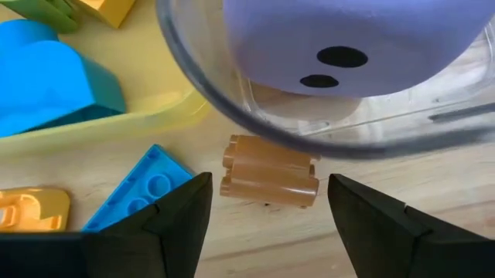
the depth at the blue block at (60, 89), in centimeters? 11.0 cm.
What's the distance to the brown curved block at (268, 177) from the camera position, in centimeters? It's about 11.0 cm away.
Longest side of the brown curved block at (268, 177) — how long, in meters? Around 0.042 m, longest side.
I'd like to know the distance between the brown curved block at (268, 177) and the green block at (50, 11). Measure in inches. roughly 5.5 in
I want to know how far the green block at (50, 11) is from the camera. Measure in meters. I'd say 0.129 m.
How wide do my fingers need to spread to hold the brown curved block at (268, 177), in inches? I'd estimate 1.0 in.
